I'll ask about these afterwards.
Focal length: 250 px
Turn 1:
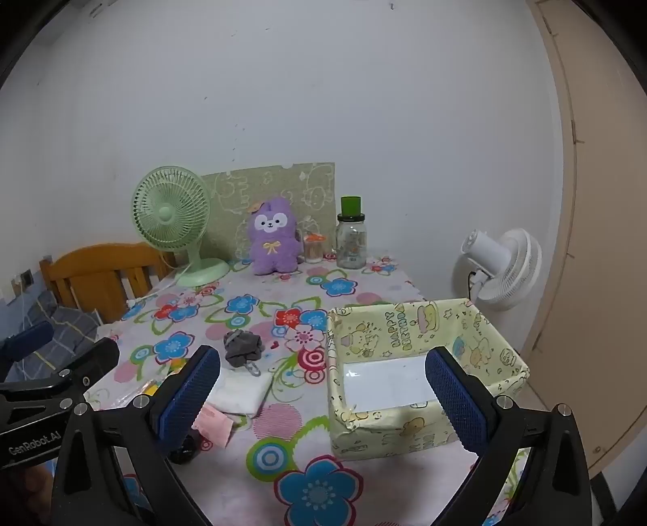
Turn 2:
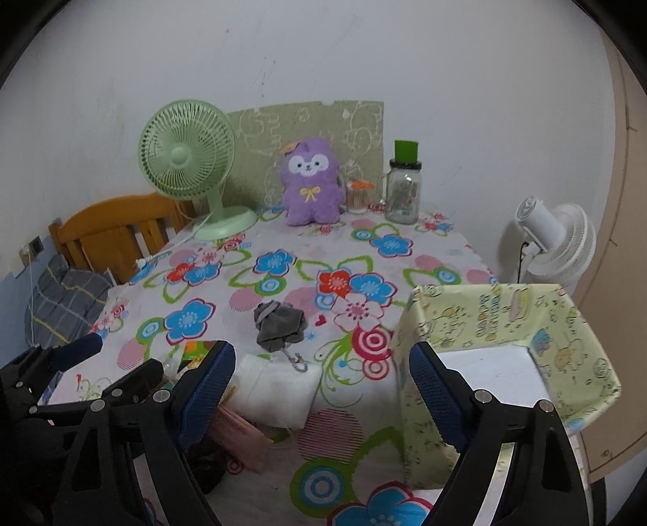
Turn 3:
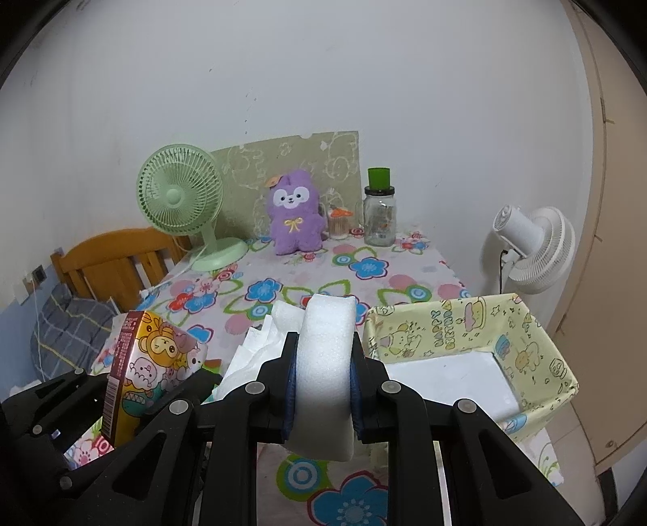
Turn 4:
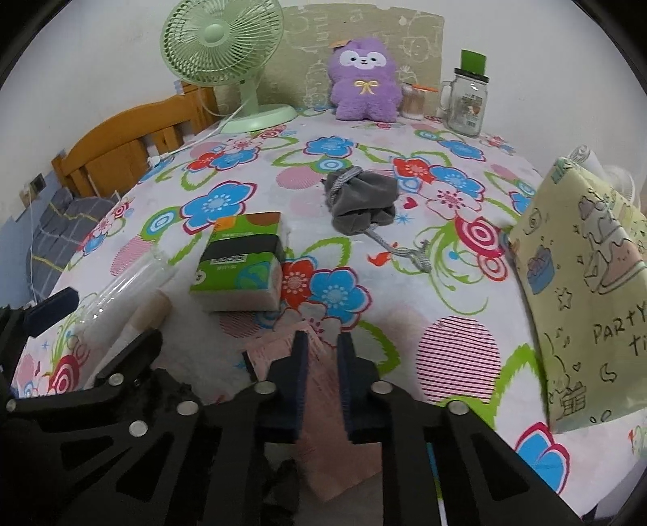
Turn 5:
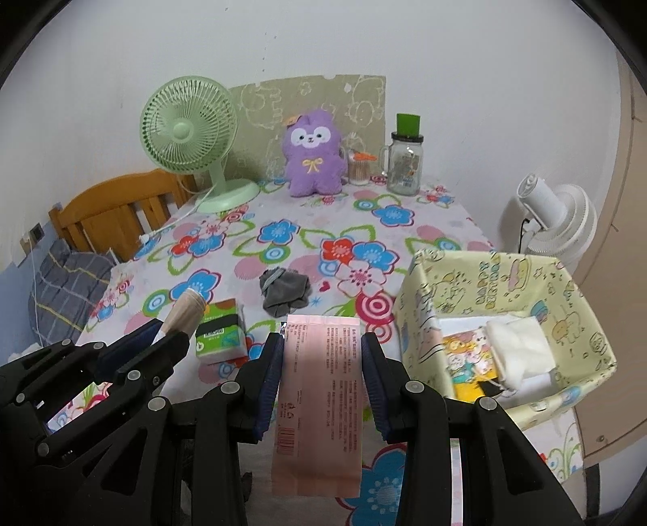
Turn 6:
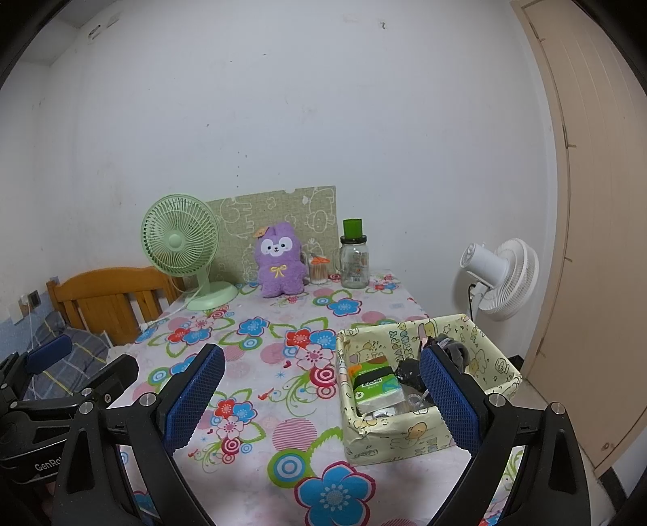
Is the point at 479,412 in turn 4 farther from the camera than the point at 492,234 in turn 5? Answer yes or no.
No
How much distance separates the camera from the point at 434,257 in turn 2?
41.8cm
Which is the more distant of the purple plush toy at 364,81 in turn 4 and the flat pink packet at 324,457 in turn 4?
The purple plush toy
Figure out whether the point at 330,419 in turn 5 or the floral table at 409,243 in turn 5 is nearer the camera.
The point at 330,419 in turn 5
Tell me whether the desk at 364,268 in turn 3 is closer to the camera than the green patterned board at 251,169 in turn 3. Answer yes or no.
Yes
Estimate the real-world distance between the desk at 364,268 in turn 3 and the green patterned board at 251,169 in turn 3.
42.1cm
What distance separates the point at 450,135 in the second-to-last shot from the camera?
53.3cm
